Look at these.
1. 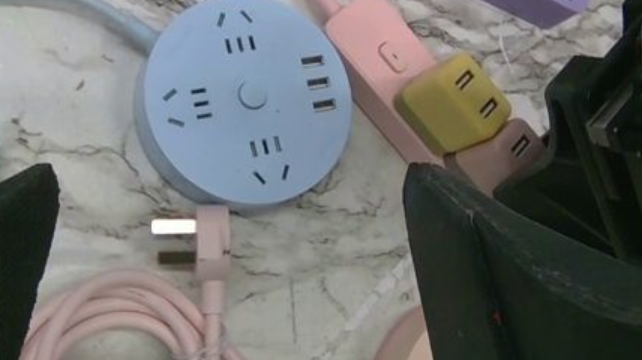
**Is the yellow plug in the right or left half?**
right

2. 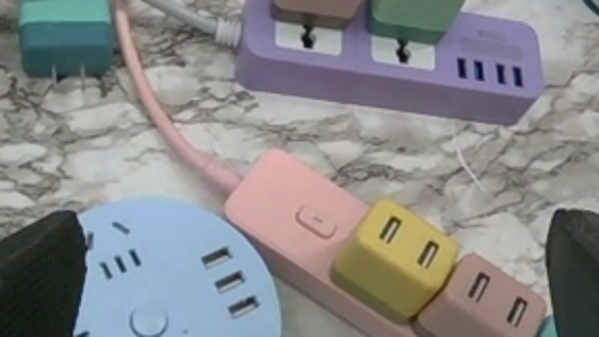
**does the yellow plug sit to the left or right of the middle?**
right

